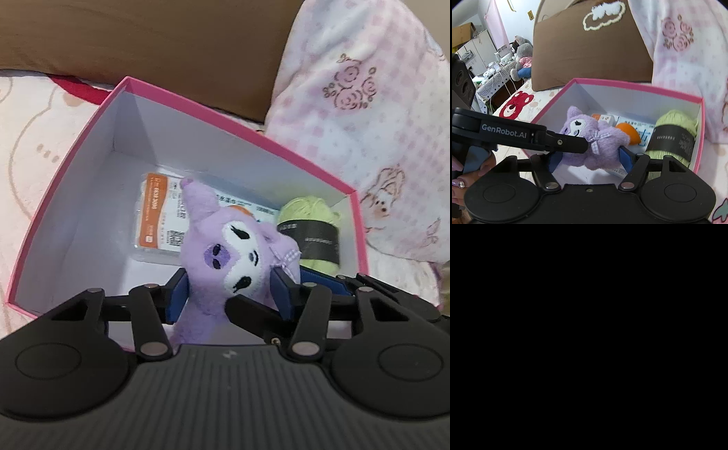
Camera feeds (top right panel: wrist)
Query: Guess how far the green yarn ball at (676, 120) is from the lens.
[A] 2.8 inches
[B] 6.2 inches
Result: B
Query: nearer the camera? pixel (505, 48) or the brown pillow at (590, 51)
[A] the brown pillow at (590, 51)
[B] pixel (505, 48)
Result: A
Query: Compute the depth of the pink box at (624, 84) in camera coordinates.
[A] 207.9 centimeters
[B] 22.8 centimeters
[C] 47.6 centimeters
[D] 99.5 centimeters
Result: B
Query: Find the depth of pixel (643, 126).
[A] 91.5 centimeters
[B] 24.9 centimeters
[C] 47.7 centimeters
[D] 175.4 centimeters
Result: B
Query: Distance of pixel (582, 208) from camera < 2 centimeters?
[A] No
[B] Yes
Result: A
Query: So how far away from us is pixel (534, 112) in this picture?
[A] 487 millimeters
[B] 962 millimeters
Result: A
